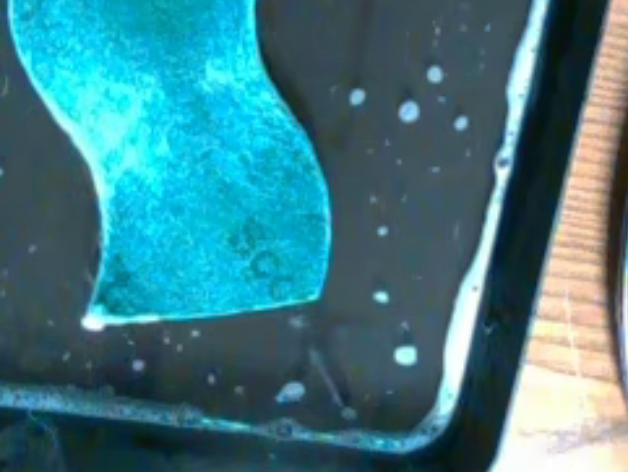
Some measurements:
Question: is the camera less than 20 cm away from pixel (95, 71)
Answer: No.

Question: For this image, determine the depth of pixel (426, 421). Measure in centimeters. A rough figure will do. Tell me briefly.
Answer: I'd say 29 cm.

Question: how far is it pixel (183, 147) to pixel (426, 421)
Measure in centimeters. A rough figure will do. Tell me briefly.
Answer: It's about 12 cm.

